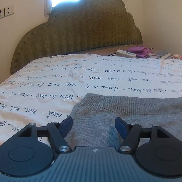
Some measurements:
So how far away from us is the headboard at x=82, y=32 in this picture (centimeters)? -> 89.8
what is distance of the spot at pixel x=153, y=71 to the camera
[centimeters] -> 40.6
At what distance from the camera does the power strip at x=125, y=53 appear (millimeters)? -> 788
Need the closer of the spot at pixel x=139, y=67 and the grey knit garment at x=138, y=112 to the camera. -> grey knit garment at x=138, y=112
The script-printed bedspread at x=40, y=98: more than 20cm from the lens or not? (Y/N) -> Y
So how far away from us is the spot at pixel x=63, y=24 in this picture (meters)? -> 0.745
